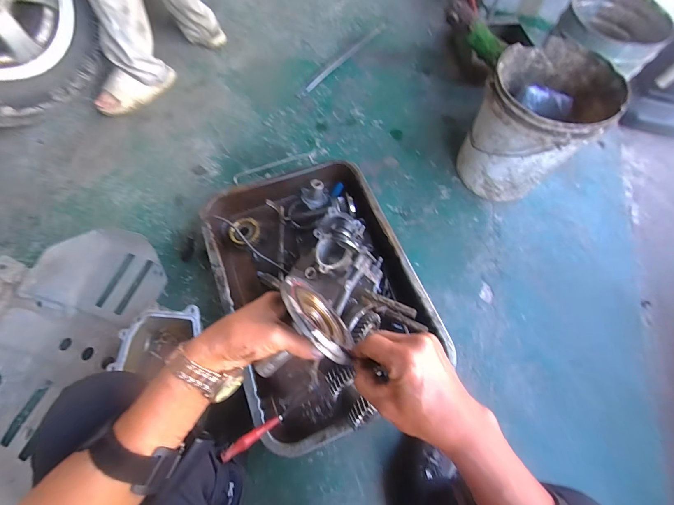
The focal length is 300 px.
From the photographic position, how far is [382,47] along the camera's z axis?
1151 mm

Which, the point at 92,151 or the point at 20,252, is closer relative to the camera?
the point at 20,252

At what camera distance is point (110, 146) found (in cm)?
95.8

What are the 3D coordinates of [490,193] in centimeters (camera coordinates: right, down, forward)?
(46.3, -17.7, 89.8)

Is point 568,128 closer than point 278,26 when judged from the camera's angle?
Yes

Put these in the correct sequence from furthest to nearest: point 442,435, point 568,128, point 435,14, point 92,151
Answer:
1. point 435,14
2. point 92,151
3. point 568,128
4. point 442,435

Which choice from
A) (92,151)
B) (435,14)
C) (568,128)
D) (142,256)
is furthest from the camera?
(435,14)

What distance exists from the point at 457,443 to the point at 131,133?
1197 mm

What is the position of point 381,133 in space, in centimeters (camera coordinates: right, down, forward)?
(15.2, -40.5, 101.9)

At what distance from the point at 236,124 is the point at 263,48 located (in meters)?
0.384

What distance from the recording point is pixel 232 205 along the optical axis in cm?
77.0

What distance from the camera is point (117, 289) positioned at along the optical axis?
30.08 inches

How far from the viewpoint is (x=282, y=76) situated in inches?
42.93

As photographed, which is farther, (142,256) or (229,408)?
(142,256)

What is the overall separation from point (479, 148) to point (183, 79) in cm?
102.2

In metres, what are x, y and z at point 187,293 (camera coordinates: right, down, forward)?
(-0.390, 0.108, 0.775)

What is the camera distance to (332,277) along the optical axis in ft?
1.960

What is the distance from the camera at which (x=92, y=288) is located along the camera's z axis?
752mm

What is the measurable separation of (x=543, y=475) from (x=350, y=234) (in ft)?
2.305

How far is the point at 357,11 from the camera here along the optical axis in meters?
1.246

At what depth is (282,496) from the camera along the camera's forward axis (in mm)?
621

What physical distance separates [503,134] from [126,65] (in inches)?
43.63

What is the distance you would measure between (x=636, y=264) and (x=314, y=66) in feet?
4.080
